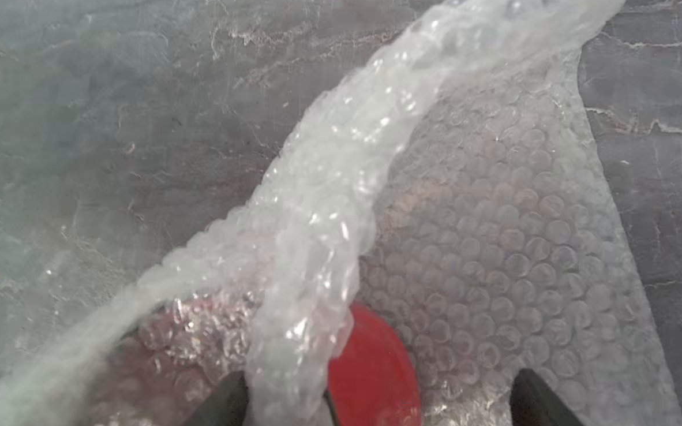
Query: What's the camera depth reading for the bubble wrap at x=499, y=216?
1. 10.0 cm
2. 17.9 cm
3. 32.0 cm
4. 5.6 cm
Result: 2.
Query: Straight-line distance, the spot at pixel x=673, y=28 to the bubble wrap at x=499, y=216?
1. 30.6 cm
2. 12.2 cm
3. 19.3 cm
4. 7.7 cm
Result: 2.
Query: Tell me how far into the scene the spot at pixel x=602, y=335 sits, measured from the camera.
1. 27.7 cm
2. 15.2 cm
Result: 2.
